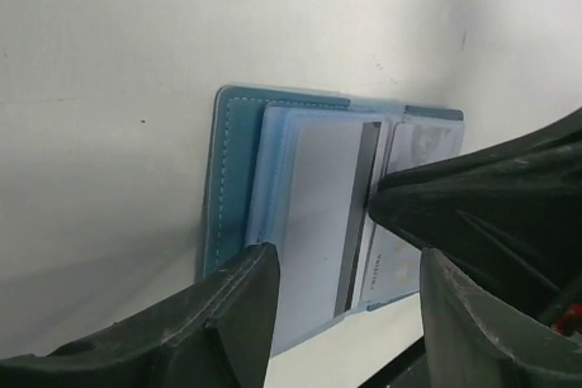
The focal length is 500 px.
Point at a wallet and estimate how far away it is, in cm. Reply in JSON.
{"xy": [299, 159], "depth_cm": 17.4}
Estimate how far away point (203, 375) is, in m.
0.083
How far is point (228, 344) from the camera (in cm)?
9.6
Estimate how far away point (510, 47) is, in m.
0.306
